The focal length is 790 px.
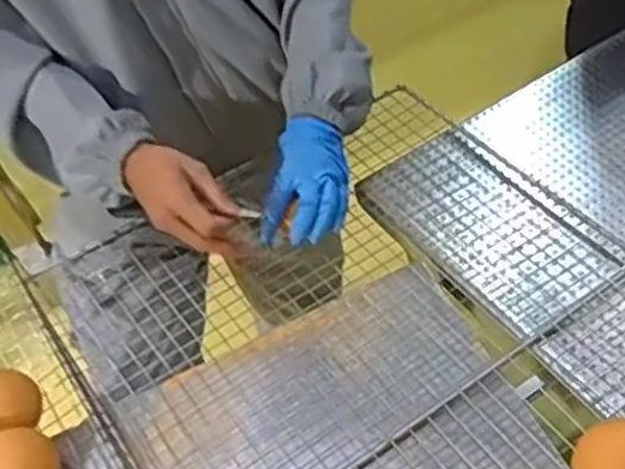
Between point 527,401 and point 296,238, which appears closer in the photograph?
point 527,401

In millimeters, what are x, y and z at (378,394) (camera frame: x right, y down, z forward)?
(67, 160, 788)

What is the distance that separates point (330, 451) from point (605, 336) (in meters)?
0.296

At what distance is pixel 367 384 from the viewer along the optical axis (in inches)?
31.39

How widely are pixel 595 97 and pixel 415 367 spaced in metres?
0.487

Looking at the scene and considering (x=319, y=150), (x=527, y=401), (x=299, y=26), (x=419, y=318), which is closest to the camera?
(x=527, y=401)

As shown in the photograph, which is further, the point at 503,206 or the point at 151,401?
the point at 503,206

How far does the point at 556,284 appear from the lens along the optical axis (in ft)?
2.688

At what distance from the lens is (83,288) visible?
3.168 feet

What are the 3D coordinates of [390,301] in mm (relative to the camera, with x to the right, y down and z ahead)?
(85, 73, 853)

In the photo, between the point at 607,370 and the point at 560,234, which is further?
the point at 560,234

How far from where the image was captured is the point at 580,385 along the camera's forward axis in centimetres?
72.6

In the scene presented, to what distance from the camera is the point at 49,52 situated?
3.067ft

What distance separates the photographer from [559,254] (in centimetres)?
85.0

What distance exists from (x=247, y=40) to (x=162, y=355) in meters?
0.379

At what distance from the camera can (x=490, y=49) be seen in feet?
6.803

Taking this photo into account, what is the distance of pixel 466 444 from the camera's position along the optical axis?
2.348 feet

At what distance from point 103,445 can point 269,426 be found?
0.157 m

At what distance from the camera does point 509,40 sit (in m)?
2.064

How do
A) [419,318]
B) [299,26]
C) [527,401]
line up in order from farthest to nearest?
[299,26]
[419,318]
[527,401]

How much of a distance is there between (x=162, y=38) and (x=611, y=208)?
1.828 ft

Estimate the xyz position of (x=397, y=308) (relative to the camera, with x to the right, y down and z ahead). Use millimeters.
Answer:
(92, 80, 844)

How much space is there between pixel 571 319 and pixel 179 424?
0.406 metres
